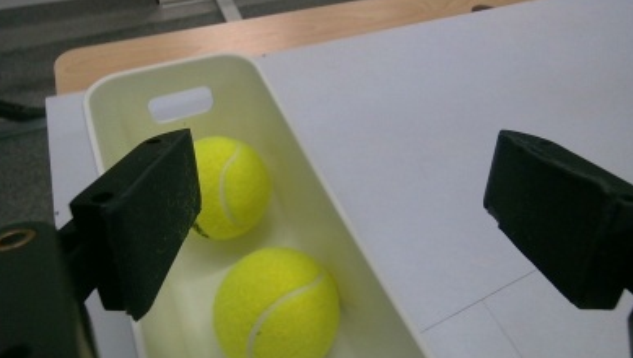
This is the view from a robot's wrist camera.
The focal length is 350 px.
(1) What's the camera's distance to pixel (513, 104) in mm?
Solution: 357
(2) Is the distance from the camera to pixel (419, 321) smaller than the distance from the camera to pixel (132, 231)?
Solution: No
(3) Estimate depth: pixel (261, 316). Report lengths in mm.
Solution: 166
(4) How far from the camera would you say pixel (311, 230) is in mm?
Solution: 207
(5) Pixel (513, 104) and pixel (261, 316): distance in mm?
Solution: 329
